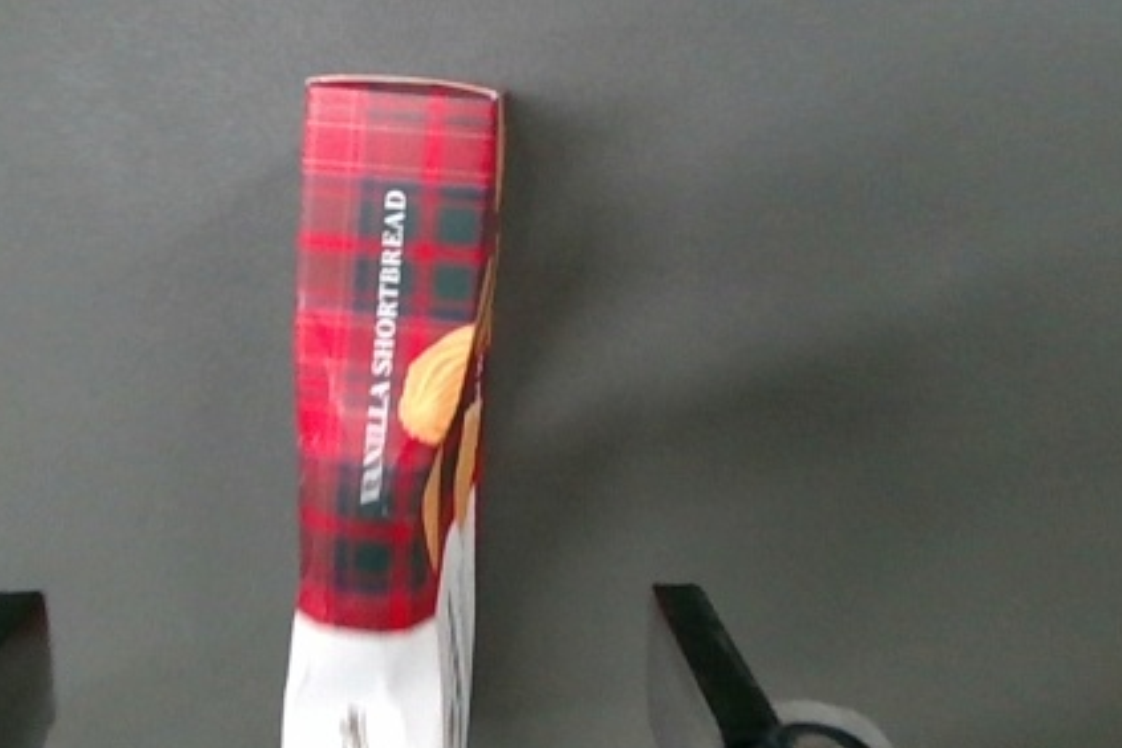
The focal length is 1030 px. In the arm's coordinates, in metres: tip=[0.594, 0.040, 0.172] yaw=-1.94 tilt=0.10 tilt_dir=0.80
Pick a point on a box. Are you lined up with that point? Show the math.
Box: pixel (393, 415)
Where the gripper would land: (384, 478)
Gap right in the picture ≈ 0.002 m
Gap up in the picture ≈ 0.014 m
Picture right, in the arm's axes = (cos(yaw), sin(yaw)) = (cos(-1.94), sin(-1.94)) = (-0.361, -0.933)
Picture up, in the arm's axes = (-sin(yaw), cos(yaw)) = (0.933, -0.361)
Move = gap right × picture right + gap up × picture up = 0.002 × (-0.361, -0.933) + 0.014 × (0.933, -0.361) = (0.012, -0.007) m
Goal = tip + move = (0.594, 0.040) + (0.012, -0.007) = (0.606, 0.033) m
Distance to move = √(0.012² + (-0.007)²) = 0.014 m
Lined up (within 0.02 m)? 0.014 < 0.02, so yes
